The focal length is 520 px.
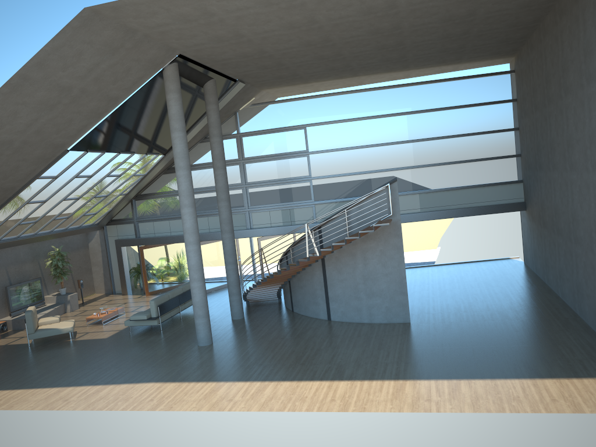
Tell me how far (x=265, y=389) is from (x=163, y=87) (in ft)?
26.2

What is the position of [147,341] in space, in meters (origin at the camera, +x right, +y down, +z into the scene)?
(-4.03, 3.16, 13.82)

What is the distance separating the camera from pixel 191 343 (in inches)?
518

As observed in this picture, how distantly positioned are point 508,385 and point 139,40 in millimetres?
9644

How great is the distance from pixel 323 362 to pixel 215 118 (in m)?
7.61

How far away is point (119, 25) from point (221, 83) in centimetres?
558

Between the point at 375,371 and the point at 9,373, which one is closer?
the point at 375,371

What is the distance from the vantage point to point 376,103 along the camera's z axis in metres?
17.9

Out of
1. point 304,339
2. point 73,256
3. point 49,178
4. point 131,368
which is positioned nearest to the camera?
point 131,368

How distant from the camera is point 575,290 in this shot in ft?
39.7

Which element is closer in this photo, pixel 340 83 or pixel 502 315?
pixel 502 315

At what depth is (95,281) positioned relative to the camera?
72.0 ft

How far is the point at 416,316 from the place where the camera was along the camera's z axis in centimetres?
1334

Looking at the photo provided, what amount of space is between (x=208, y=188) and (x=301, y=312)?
682cm

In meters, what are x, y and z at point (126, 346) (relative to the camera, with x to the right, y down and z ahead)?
(-4.50, 3.23, 13.54)

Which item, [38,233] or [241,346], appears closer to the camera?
[241,346]

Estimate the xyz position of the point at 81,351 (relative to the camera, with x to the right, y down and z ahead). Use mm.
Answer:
(-5683, 3364, 13529)

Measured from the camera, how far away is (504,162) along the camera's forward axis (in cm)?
1772

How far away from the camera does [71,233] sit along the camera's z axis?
63.5ft

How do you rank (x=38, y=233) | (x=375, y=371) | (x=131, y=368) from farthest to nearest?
(x=38, y=233)
(x=131, y=368)
(x=375, y=371)

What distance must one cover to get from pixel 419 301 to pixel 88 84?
1030cm

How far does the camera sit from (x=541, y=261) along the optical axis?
15.7 meters

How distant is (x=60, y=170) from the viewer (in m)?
14.0
